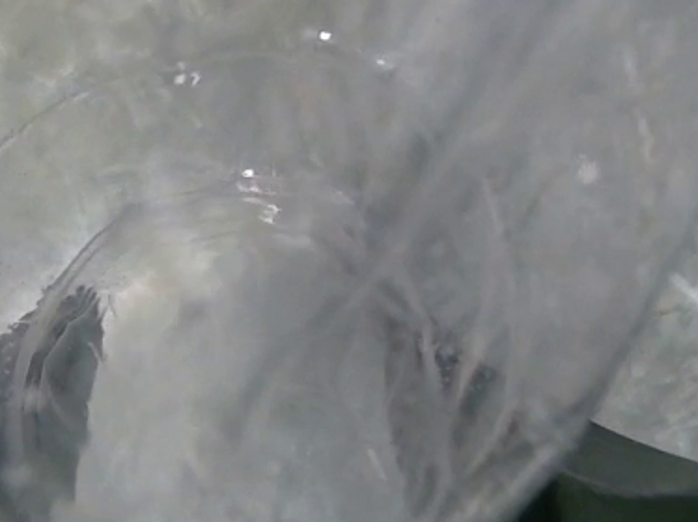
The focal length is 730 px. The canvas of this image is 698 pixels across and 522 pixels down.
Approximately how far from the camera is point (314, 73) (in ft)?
0.823

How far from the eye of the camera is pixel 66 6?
0.808 feet

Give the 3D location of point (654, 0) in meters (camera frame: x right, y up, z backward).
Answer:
(0.106, 0.091, -0.261)

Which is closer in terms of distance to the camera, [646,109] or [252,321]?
[252,321]

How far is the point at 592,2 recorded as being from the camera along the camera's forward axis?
10.20 inches

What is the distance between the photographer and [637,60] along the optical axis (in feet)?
0.856

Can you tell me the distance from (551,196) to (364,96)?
73mm

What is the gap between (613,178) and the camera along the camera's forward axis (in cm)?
25.9

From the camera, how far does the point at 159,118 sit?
249 millimetres

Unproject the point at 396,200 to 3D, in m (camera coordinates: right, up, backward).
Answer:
(0.016, 0.021, -0.251)

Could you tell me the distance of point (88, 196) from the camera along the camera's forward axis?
248 millimetres

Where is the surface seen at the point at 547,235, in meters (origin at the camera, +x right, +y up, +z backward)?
(0.067, 0.009, -0.258)

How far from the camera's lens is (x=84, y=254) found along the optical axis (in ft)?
0.813

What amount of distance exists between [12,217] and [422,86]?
0.495 ft

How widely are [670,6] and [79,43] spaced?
20.7cm

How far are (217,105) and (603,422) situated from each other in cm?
16.8

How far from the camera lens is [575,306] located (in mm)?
259

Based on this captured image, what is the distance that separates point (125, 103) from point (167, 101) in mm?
15

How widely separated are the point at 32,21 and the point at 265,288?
0.127m
